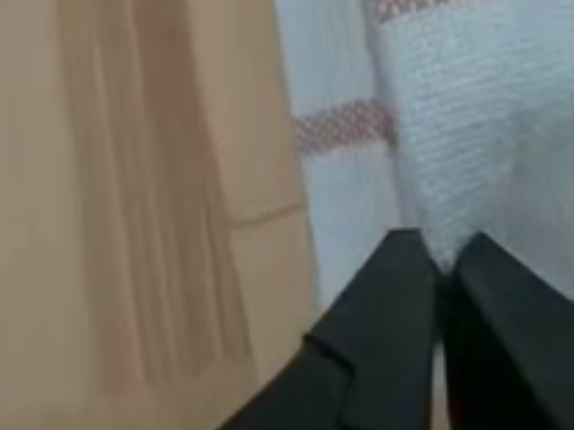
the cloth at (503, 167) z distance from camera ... 0.12 m
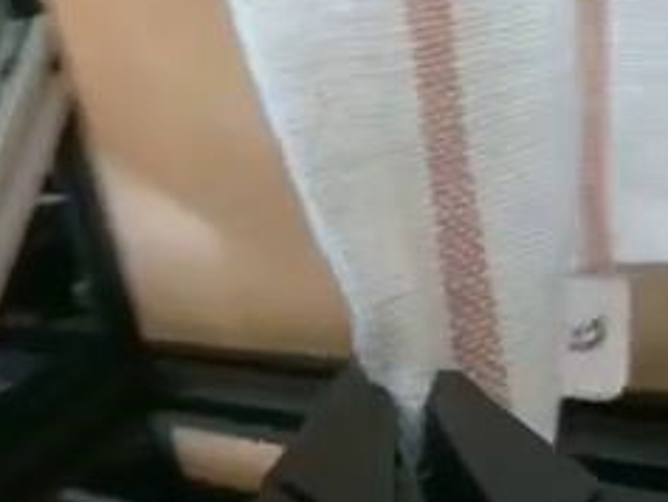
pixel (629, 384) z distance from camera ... 0.22 m
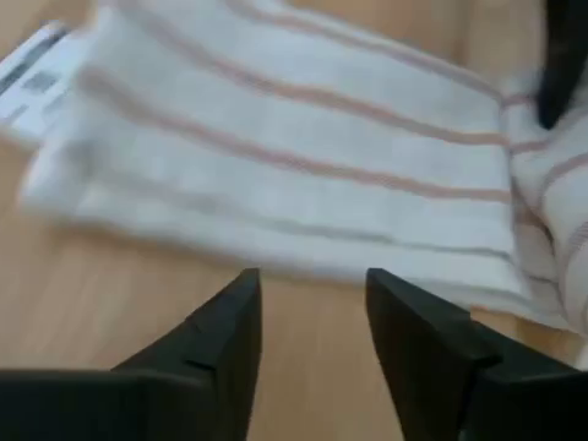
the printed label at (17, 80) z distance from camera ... 0.14 m
